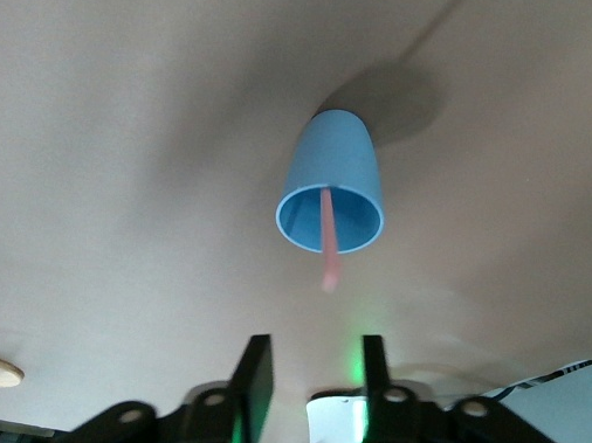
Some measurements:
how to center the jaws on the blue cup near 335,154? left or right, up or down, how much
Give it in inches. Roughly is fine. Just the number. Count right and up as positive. (+0, +3)
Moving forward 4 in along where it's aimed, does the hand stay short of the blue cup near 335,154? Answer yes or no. Yes.
